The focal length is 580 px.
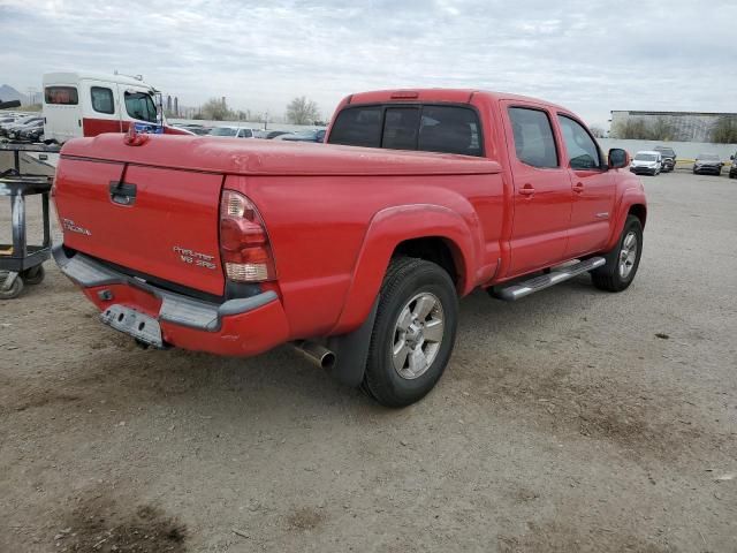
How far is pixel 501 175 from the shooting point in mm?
3967

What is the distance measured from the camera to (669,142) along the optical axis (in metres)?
60.8

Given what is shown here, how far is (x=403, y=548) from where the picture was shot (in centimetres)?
238

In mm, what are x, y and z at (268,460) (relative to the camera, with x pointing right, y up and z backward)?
(-509, -938, -2953)

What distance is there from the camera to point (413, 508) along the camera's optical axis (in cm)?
263

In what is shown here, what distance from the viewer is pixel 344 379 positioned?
3113 mm

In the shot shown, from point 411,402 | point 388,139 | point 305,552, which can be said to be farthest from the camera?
point 388,139

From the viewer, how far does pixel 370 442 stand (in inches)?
124

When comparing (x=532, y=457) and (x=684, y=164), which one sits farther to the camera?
(x=684, y=164)

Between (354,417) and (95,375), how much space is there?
5.68 feet

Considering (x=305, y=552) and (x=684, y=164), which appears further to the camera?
(x=684, y=164)

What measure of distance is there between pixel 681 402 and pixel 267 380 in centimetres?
271

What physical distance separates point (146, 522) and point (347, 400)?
1.43 meters

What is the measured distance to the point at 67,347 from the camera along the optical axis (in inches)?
163

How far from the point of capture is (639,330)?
519cm

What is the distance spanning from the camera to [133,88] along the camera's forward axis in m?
17.1

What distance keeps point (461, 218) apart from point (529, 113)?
1.64 metres

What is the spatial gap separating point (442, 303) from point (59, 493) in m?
2.22

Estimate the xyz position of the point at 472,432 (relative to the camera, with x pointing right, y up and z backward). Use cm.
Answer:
(59, -89, -330)

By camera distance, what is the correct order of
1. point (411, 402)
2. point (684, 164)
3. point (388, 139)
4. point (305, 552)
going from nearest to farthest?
point (305, 552) → point (411, 402) → point (388, 139) → point (684, 164)

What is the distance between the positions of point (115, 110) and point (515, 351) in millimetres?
15931

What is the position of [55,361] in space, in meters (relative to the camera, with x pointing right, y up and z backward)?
(-2.12, -0.57, -3.92)
